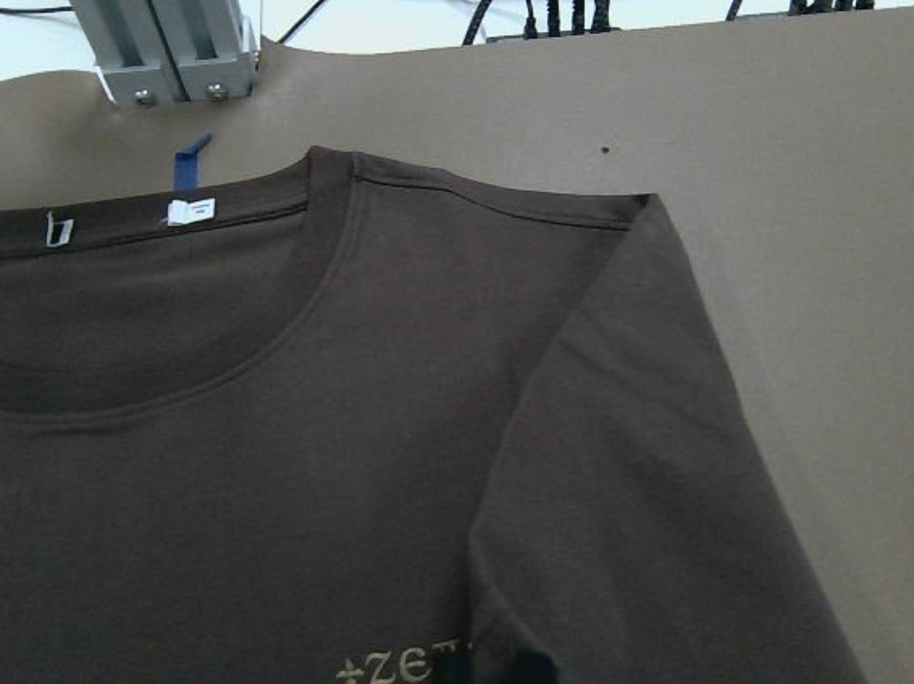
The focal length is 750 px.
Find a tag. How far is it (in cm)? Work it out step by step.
Location: (184, 212)
Edge pixels: (168, 213), (213, 211)
Size in pixels = √((213 - 168)² + (213 - 211)²) = 45 px
Real size ≈ 1.9 cm
Depth = focal length · real size / size in pixels = 750 · 1.9 / 45 = 31.7 cm
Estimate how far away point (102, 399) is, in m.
0.27
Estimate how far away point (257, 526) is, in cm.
24.6
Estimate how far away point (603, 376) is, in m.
0.27
